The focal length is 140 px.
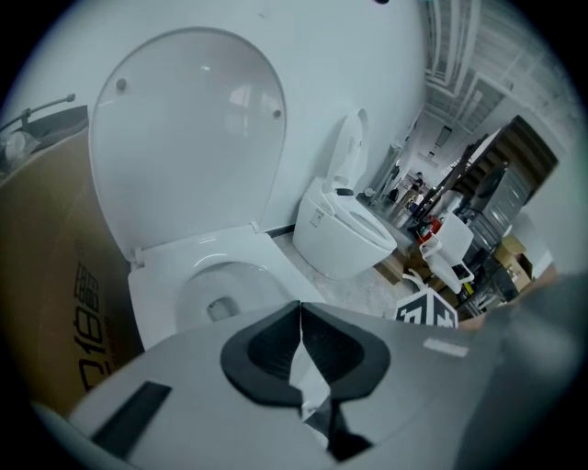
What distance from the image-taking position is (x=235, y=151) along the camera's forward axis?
23.7 centimetres

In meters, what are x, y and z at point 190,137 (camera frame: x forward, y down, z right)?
(0.165, -0.158, -0.172)

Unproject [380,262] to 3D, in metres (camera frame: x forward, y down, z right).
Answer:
(1.206, 0.282, 0.814)

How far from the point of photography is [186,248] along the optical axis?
0.26 meters

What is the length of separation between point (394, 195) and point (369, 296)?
4.74 m

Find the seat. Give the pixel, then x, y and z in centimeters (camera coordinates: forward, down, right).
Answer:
(197, 252), at (26.9, 4.2, -21.8)

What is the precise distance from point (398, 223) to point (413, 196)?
122.95 inches

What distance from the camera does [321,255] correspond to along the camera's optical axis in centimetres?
89.1

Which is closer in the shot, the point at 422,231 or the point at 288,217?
the point at 288,217

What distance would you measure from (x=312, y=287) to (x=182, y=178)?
0.37 metres

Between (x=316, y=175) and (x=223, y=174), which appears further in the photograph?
(x=316, y=175)

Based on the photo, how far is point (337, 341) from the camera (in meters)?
0.07

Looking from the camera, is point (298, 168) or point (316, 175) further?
point (316, 175)

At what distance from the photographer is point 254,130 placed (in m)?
0.23

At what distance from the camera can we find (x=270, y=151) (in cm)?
29.0

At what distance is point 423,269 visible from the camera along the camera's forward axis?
1.24 meters

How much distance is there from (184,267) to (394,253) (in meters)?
1.79

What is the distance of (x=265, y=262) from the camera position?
34.6 centimetres
